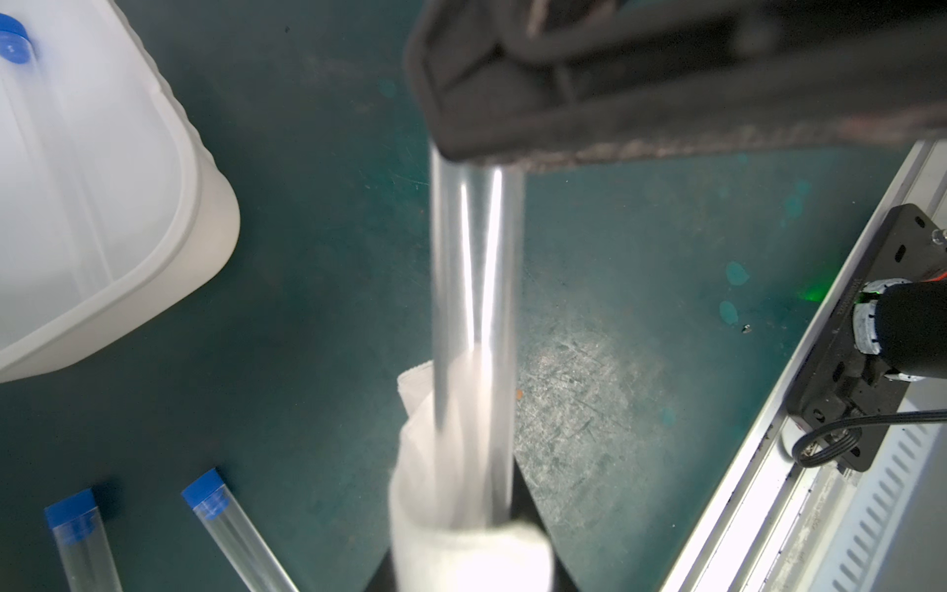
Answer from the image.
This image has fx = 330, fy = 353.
The white cloth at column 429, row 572, left or right of the fingertips, and how much?
Left: 0.3 inches
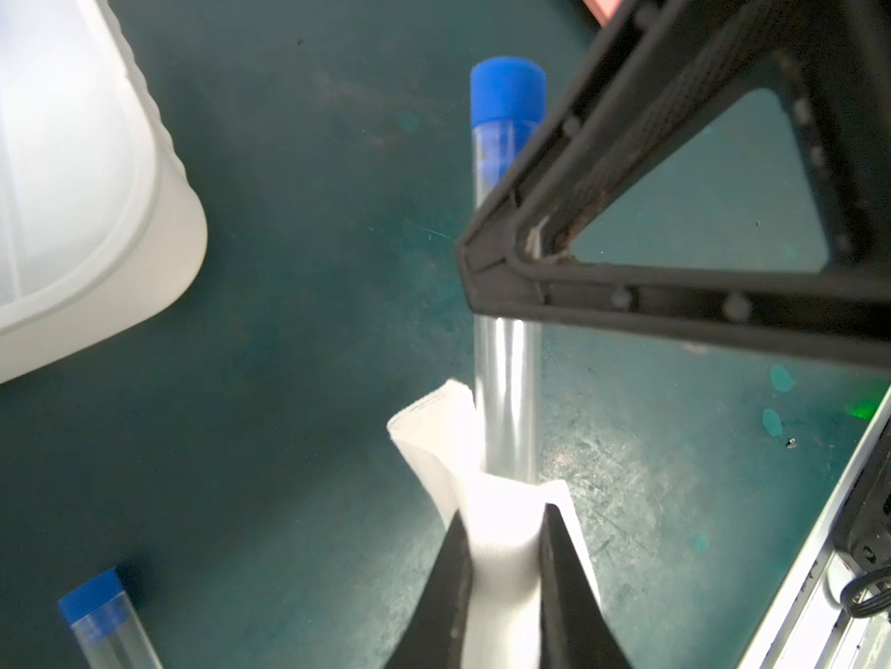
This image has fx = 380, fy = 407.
The white cloth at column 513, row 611, left or right of the fingertips, and how much?
Right: 0.1 inches
